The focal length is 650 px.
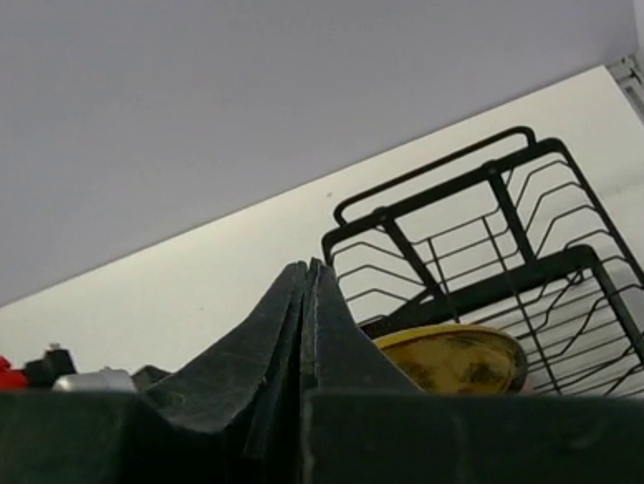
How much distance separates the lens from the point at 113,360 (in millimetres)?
915

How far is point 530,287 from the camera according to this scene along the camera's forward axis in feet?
2.230

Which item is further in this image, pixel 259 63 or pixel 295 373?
pixel 259 63

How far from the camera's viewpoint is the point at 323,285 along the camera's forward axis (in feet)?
0.417

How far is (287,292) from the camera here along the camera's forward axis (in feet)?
0.404

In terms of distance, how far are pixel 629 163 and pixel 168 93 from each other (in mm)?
556

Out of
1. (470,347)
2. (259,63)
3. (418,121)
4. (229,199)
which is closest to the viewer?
(470,347)

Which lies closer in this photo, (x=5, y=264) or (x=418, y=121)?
(x=418, y=121)

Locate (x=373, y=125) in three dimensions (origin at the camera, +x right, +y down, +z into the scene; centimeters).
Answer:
(6.9, -15.8, 87.3)

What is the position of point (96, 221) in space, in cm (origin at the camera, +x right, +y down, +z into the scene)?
(-32.9, -3.1, 95.5)

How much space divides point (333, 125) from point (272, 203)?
0.155 meters

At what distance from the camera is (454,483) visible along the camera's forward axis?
0.104ft

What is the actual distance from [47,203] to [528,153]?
68.6 centimetres

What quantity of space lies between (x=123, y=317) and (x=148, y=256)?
0.102 metres

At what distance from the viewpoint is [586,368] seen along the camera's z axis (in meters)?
0.632

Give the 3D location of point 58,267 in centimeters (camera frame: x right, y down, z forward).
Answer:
(-41.3, 3.9, 102.8)

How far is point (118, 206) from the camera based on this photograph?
3.068 feet

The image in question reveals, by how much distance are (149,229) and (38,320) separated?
0.770ft

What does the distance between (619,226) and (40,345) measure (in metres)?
0.820

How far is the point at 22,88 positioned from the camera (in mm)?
761

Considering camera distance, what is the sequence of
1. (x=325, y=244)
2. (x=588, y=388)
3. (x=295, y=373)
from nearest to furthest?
1. (x=295, y=373)
2. (x=325, y=244)
3. (x=588, y=388)

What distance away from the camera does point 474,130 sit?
0.864 m

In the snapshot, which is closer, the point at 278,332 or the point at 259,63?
the point at 278,332
